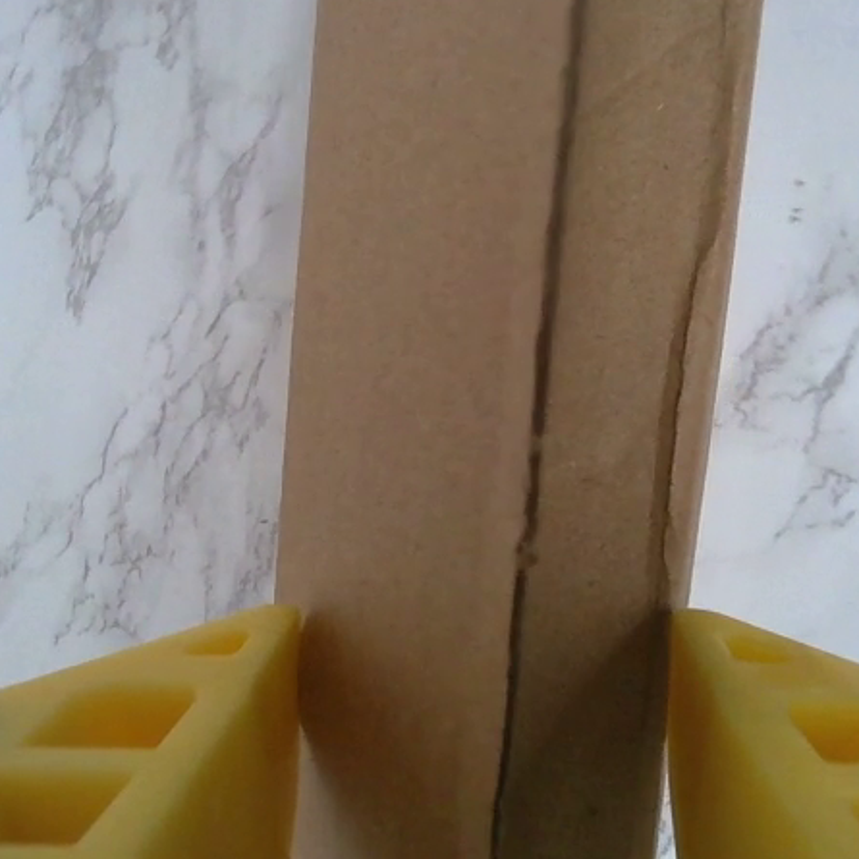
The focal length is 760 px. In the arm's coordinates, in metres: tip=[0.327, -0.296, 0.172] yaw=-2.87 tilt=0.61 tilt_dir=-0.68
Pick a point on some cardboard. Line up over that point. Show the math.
Cardboard: pixel (527, 139)
Spot straight below the gripper: (487, 651)
Offset right in the image: about 0.009 m
Offset up in the image: about 0.059 m
Image right, in the arm's axes = (cos(yaw), sin(yaw)) = (cos(-2.87), sin(-2.87)) = (-0.963, -0.268)
Image up, in the arm's axes = (-sin(yaw), cos(yaw)) = (0.268, -0.963)
Move = offset right * image right + offset up * image up = 0.009 * (-0.963, -0.268) + 0.059 * (0.268, -0.963) = (0.007, -0.059) m
New position = tip + move = (0.327, -0.296) + (0.007, -0.059) = (0.334, -0.355) m
Distance to move = sqrt(0.007^2 + (-0.059)^2) = 0.059 m
Lined up before moving (within 0.02 m)? 0.059 >= 0.02, so no
